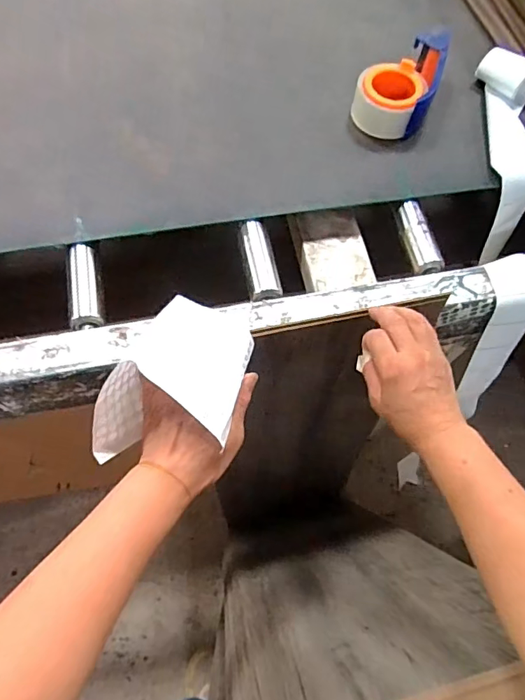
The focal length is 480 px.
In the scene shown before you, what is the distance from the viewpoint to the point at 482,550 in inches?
13.74

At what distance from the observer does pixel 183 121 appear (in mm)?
618

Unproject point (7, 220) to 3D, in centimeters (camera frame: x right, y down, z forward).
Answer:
(-29.5, -15.0, 55.9)

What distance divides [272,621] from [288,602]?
5.2 centimetres

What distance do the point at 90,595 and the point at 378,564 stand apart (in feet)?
1.687

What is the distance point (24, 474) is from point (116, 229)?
1010mm

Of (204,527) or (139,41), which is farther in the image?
(204,527)

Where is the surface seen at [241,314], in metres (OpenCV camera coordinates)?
(-0.023, -0.038, 0.523)

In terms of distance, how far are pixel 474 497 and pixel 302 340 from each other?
230 millimetres

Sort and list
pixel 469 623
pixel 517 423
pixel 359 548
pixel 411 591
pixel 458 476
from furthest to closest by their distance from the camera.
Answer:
pixel 517 423, pixel 359 548, pixel 411 591, pixel 469 623, pixel 458 476

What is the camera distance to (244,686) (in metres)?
0.478

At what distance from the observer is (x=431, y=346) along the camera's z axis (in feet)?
1.427

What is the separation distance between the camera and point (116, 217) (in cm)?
57.1

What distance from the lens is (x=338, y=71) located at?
0.675 m

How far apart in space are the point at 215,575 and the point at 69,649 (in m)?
0.980

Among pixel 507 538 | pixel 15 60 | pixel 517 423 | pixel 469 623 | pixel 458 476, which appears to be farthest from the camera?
pixel 517 423

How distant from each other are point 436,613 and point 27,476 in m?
1.158

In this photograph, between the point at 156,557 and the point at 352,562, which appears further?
the point at 156,557

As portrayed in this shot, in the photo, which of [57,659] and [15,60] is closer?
[57,659]

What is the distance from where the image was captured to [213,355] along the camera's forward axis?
0.427m

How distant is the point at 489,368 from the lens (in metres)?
0.649

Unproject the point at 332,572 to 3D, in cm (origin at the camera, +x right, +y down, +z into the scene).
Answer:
(10.5, 33.3, 71.7)

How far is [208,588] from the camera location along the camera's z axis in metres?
1.186
